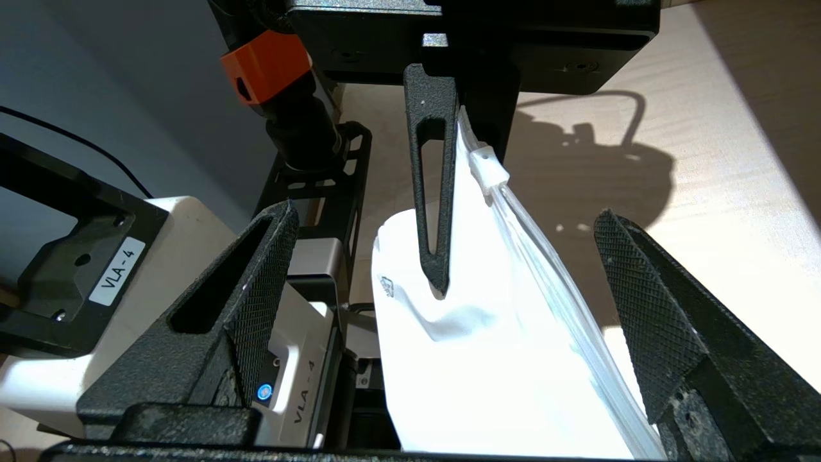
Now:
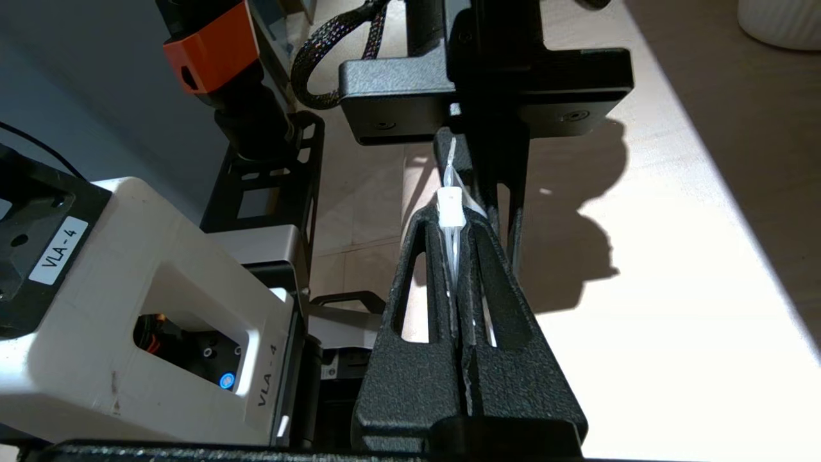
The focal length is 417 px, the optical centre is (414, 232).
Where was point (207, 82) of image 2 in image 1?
[259, 92]
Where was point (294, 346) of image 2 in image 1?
[332, 362]
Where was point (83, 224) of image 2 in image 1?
[141, 245]
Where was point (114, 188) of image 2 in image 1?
[171, 208]
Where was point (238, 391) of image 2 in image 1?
[276, 407]
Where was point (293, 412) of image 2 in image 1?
[327, 429]
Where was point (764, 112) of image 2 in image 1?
out of view
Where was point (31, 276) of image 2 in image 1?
[91, 296]
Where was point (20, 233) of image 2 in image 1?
[83, 252]
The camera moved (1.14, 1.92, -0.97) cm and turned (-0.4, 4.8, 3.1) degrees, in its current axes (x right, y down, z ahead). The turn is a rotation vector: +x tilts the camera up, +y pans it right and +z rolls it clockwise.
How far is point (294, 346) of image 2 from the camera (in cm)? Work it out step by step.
In image 1: (332, 362)
Lens distortion: small
Corrected for the turn = (332, 362) rotated by (0.4, -4.8, -3.1) degrees = (303, 367)
Parallax in y = 367 − 346 = 21 px
Pixels from centre = 367 − 232 = 135 px
Depth = (focal length × move down − pixels from centre × move ahead) ÷ parallax = (417 × 1.92 − 135 × (-0.97)) ÷ 21 = (800.64 − (-130.95)) ÷ 21 = 931.59 ÷ 21 = 44.4 cm
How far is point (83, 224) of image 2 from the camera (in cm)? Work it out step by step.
In image 1: (141, 245)
Lens distortion: small
Corrected for the turn = (141, 245) rotated by (0.4, -4.8, -3.1) degrees = (89, 259)
Parallax in y = 259 − 224 = 35 px
Pixels from centre = 259 − 232 = 27 px
Depth = (focal length × move down − pixels from centre × move ahead) ÷ parallax = (417 × 1.92 − 27 × (-0.97)) ÷ 35 = (800.64 − (-26.19)) ÷ 35 = 826.83 ÷ 35 = 23.6 cm
